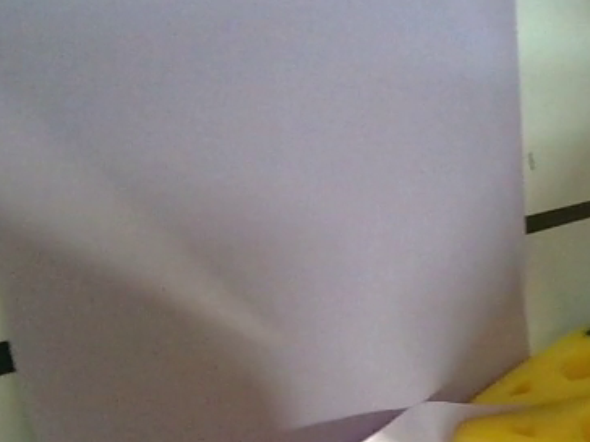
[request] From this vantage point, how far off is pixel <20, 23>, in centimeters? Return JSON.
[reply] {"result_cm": 7.9}
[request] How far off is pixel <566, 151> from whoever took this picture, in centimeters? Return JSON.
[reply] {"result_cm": 14.2}
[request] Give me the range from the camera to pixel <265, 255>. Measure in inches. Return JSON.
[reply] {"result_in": 3.9}
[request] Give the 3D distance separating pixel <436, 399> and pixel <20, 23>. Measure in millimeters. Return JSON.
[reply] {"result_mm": 92}
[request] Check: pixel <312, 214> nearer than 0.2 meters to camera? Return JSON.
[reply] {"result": true}
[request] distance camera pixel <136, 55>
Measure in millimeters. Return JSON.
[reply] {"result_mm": 87}
